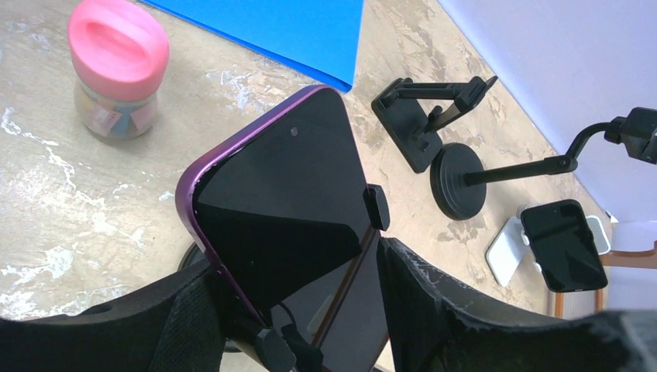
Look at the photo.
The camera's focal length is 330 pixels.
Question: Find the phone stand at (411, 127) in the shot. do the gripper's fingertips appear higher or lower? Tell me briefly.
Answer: The gripper's fingertips are lower in the shot.

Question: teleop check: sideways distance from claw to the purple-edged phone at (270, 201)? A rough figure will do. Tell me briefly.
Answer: Approximately 1 centimeter to the left.

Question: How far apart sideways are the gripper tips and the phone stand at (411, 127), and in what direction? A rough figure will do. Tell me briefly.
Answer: 11 centimeters to the right.

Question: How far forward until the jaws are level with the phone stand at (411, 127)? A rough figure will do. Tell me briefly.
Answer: 27 centimeters in the pointing direction.

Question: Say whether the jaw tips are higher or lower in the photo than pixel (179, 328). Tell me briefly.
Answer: In the photo, the jaw tips appear higher than pixel (179, 328).

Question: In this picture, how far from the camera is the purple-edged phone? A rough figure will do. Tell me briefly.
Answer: Approximately 10 centimeters.

